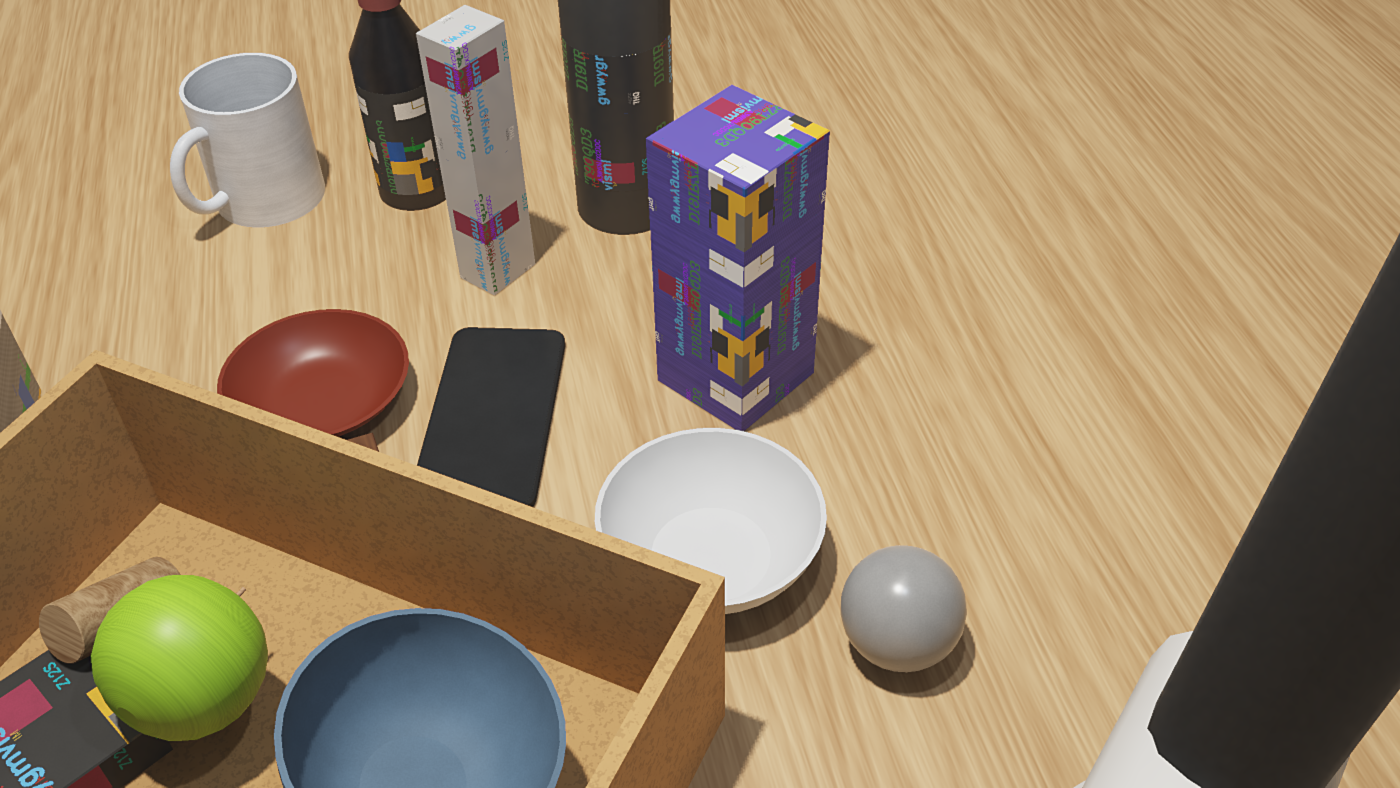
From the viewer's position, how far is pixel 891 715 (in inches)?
27.65

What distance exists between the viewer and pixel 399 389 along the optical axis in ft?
2.782

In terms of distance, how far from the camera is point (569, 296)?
3.100 feet

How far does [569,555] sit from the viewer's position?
0.648 meters

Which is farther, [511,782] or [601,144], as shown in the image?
[601,144]

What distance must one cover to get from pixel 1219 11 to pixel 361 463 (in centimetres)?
92.6

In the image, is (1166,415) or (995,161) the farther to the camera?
(995,161)

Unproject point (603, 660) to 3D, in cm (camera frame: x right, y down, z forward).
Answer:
(-5.1, 14.1, 70.3)

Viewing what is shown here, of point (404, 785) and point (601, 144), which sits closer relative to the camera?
point (404, 785)

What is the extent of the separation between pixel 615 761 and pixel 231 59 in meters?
0.673

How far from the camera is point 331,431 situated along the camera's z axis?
817 millimetres

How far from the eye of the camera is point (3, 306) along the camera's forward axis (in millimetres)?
945

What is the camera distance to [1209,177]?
1.036m

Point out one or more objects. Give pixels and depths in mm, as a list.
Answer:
- box [478,145]: 862 mm

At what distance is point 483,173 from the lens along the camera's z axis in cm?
87.8

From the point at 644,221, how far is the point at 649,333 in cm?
11.3

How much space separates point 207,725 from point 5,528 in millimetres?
169

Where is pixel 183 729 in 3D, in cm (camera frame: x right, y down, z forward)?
(-24.6, 16.0, 63.4)
